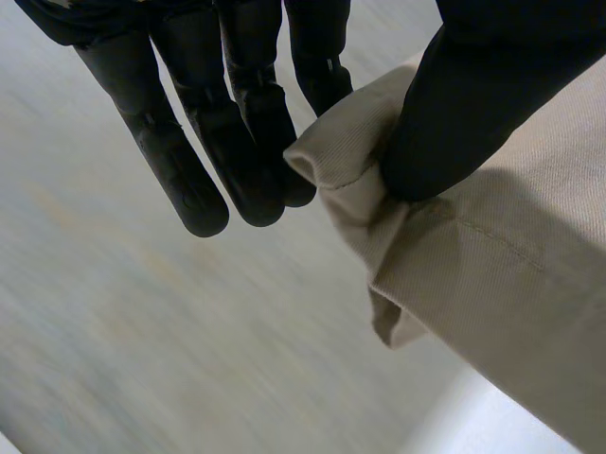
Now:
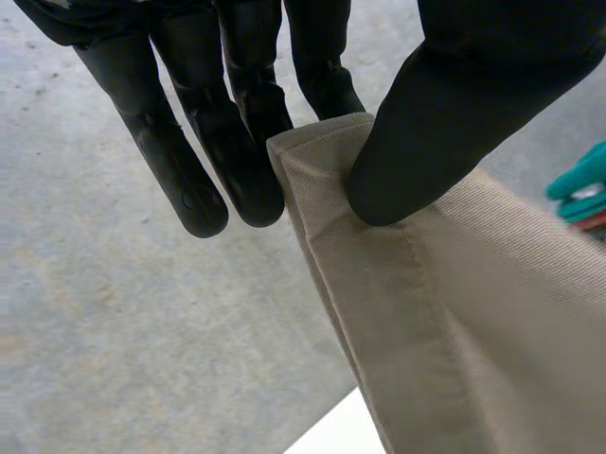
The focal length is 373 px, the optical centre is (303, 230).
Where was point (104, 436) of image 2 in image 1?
[247, 407]
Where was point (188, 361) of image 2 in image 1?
[316, 306]
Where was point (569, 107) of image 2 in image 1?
out of view
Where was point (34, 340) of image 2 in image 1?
[142, 317]
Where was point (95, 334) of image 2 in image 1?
[203, 297]
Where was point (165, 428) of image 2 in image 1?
[312, 388]
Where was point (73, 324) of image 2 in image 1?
[177, 291]
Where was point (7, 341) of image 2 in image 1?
[115, 323]
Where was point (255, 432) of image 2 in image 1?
[418, 374]
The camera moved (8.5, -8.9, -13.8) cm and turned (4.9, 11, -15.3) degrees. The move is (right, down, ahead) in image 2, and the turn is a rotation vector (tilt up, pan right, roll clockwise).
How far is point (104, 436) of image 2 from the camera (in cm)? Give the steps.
In image 1: (247, 407)
Lens distortion: small
Corrected for the turn = (247, 407) rotated by (-4.9, -11, 15.3) degrees = (111, 427)
Shift in y = 427 - 436 = -9 px, too small to triangulate
Depth by eye ≈ 58.2 cm
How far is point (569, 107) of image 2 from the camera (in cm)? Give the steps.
In image 1: out of view, so can't triangulate
Depth by eye ≈ 110.4 cm
